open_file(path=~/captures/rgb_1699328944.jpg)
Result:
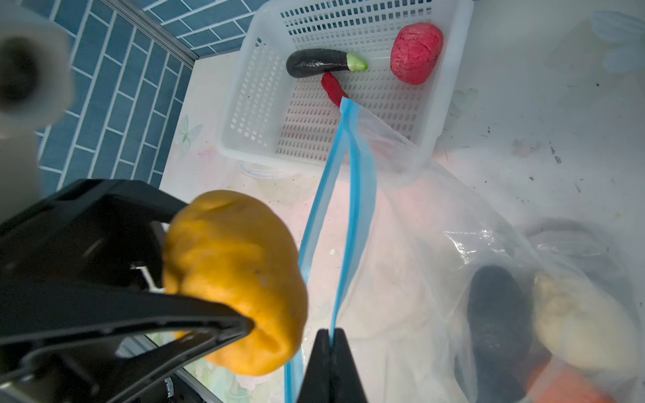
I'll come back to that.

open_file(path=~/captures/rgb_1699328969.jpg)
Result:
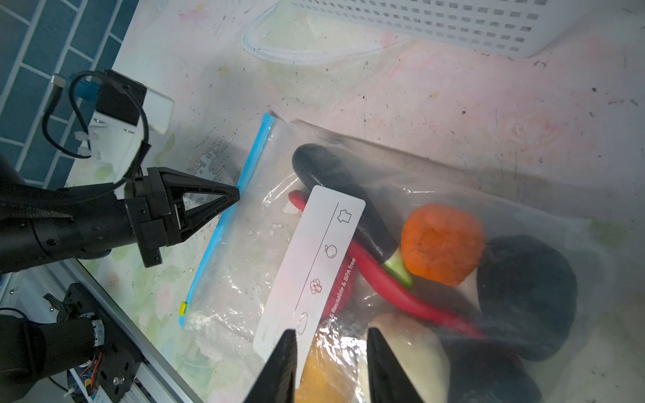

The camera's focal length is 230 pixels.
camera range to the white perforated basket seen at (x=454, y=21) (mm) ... 200
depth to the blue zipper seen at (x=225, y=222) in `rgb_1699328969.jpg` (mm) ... 291
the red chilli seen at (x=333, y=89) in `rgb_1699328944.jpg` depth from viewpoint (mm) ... 409
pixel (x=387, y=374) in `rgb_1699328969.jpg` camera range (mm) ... 69
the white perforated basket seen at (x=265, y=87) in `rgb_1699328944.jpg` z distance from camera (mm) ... 448
